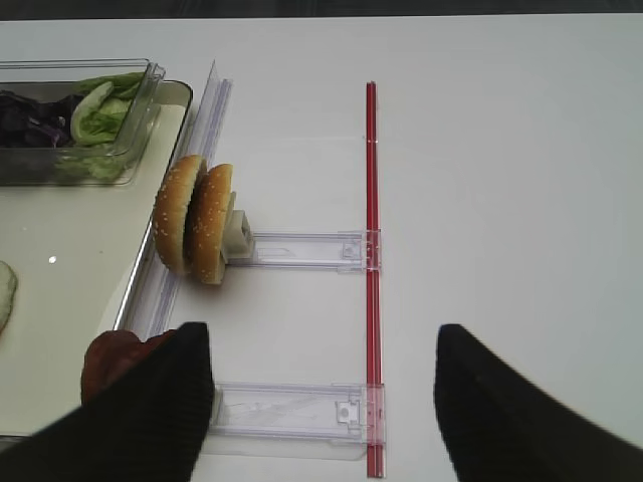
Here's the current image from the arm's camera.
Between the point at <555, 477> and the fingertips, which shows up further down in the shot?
the point at <555, 477>
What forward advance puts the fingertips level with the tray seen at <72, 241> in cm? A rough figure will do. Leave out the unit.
29
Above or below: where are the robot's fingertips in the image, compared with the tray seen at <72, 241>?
below
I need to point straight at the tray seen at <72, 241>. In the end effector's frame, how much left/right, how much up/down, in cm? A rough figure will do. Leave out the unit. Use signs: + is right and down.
-21, 9
